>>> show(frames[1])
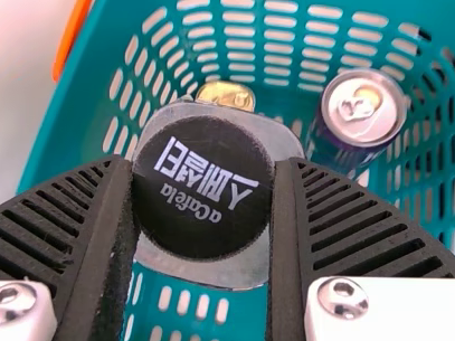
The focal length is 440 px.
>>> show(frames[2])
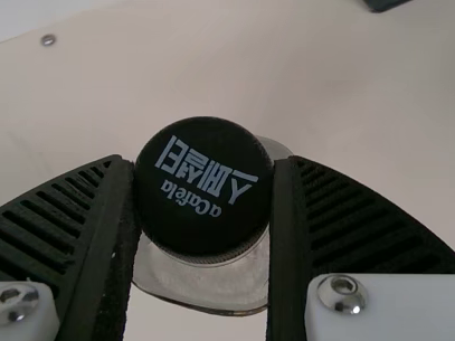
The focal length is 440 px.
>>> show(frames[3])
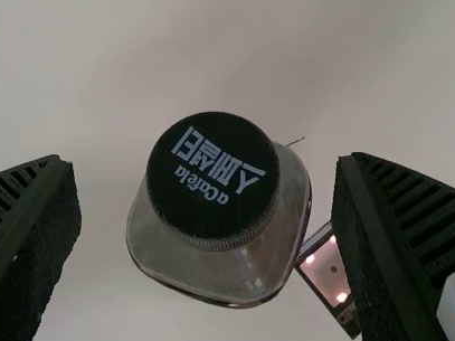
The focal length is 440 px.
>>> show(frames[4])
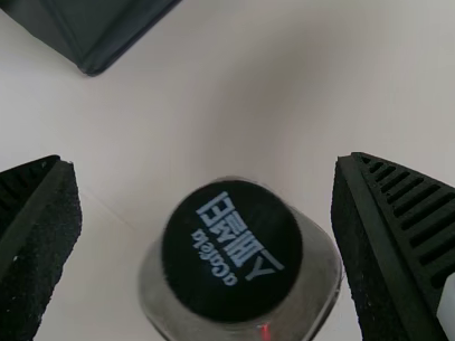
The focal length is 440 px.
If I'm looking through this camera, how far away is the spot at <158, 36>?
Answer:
Close to 13.5 inches.
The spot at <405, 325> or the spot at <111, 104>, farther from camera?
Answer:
Farther: the spot at <111, 104>
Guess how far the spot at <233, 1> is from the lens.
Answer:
Looks like 13.8 inches.
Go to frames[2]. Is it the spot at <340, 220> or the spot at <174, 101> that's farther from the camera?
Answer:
It would be the spot at <174, 101>.
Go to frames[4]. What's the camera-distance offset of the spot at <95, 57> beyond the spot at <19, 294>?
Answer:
9.3 inches behind.
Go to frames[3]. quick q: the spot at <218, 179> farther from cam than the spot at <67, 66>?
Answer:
nope
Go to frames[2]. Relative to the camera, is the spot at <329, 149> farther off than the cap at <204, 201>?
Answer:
yep
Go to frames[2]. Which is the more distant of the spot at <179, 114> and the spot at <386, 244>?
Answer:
I'd go with the spot at <179, 114>.
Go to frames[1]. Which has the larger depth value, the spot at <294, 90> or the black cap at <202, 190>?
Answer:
Farther: the spot at <294, 90>
